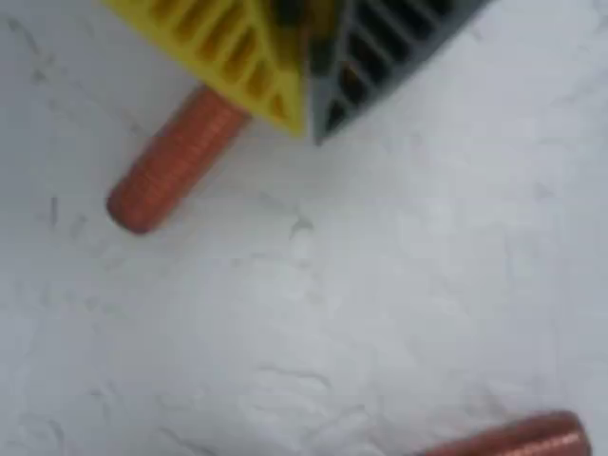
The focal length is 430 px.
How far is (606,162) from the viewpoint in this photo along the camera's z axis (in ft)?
0.45

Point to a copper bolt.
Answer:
(176, 161)
